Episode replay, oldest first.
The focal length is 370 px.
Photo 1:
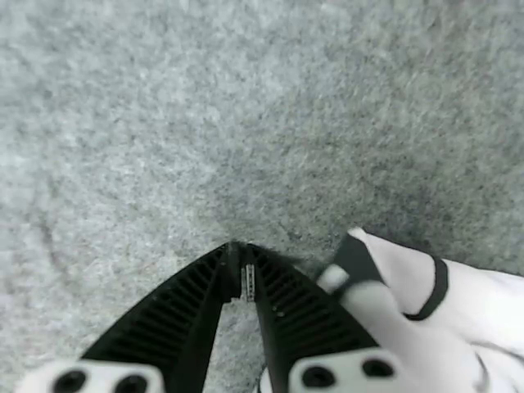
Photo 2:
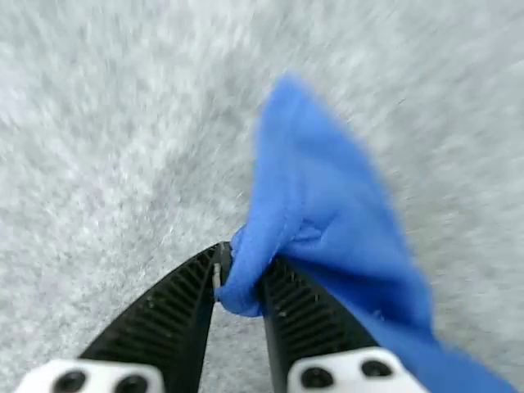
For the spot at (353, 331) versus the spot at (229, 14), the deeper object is the spot at (229, 14).
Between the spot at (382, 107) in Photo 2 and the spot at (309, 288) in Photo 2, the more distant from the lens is the spot at (382, 107) in Photo 2.
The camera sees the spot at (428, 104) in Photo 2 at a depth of 0.21 metres.
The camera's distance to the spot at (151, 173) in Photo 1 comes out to 0.11 metres.
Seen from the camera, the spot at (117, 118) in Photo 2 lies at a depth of 0.19 metres.
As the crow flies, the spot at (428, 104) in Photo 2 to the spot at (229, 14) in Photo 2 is 0.12 metres.
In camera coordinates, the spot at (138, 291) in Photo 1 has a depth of 0.12 metres.
